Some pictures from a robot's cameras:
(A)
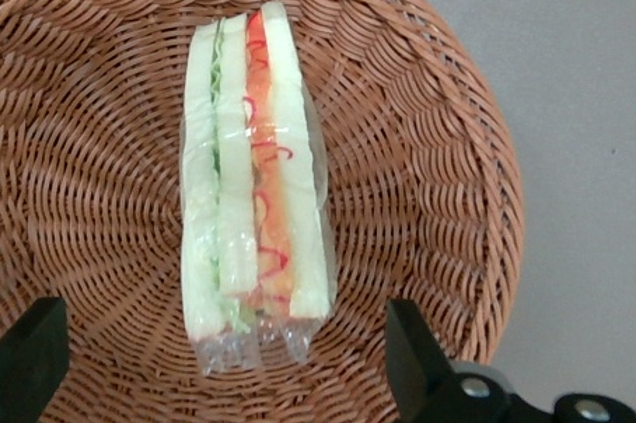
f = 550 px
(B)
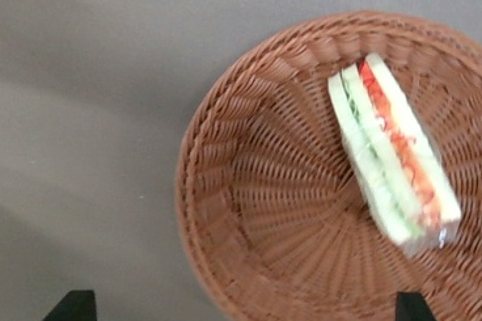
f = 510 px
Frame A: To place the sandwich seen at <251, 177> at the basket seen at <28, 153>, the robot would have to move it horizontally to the left in the image.
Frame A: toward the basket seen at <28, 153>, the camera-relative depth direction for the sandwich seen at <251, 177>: farther
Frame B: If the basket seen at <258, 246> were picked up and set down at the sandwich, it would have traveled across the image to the right.
